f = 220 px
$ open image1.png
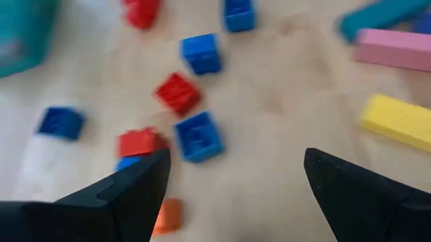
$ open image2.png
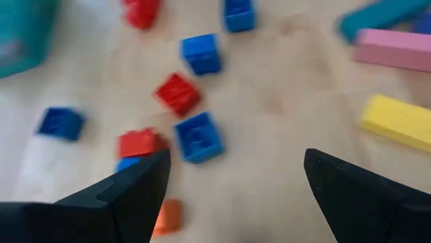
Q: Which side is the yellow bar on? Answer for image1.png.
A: right
